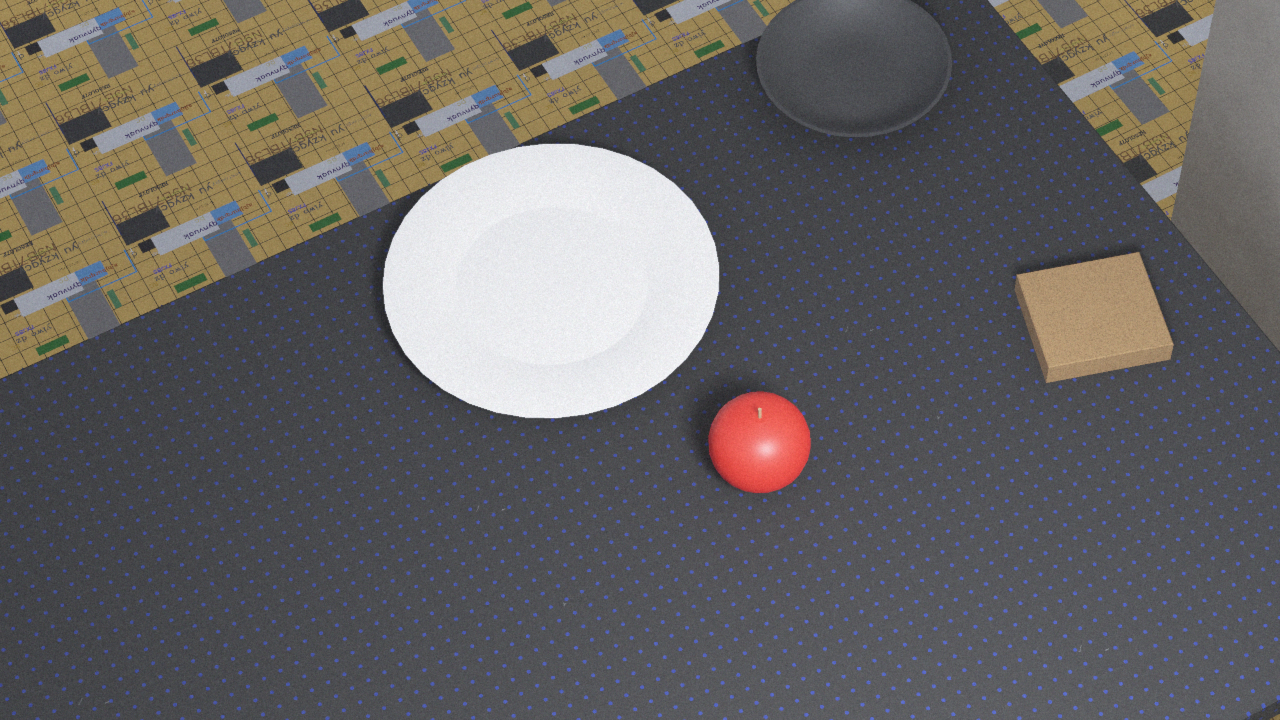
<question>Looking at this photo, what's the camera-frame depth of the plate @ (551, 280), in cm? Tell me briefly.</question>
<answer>That's 222 cm.</answer>
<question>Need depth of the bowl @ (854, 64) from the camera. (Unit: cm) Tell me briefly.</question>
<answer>Its depth is about 233 cm.</answer>
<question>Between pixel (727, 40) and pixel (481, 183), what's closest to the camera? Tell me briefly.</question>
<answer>Pixel (481, 183) is the nearer one.</answer>
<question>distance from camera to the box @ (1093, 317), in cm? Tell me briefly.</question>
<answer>I'd say 217 cm.</answer>
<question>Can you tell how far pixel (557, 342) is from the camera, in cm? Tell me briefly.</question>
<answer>219 cm or so.</answer>
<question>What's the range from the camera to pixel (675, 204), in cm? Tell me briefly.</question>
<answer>Estimated at 225 cm.</answer>
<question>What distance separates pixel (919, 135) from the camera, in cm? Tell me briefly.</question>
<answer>About 230 cm.</answer>
